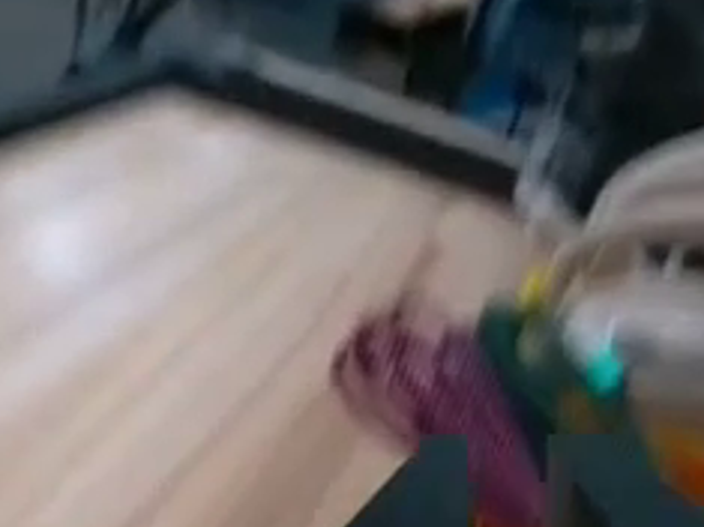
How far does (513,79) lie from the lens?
441.7cm

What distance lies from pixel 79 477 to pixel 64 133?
13.87 inches

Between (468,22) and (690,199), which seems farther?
(468,22)

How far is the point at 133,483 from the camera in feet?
1.160

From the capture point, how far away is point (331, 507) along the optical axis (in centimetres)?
36.8

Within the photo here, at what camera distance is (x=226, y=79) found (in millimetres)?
800

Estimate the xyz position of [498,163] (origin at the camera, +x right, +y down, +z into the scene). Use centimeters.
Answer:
(12.2, -8.2, 79.9)

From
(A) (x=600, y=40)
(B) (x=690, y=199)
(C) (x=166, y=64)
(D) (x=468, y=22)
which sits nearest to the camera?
(B) (x=690, y=199)

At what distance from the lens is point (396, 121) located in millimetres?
824

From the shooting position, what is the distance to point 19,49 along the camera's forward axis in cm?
354.2

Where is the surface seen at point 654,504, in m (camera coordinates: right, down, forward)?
(0.026, 0.021, 0.082)

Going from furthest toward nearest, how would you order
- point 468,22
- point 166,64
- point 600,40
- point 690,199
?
point 468,22 > point 166,64 > point 600,40 > point 690,199

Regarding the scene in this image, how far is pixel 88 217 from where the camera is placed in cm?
54.7

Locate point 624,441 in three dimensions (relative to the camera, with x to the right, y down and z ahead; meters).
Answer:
(0.082, 0.054, 0.284)

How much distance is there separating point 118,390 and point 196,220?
0.631ft

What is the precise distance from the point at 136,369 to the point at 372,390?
6.89 inches

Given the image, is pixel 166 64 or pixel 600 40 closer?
pixel 600 40

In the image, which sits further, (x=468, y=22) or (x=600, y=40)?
(x=468, y=22)

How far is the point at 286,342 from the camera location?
47.6 cm

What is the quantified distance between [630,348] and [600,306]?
22 millimetres

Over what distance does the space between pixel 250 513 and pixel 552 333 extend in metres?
0.132

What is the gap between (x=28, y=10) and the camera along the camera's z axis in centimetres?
397.9

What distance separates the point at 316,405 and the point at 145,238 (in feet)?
0.545
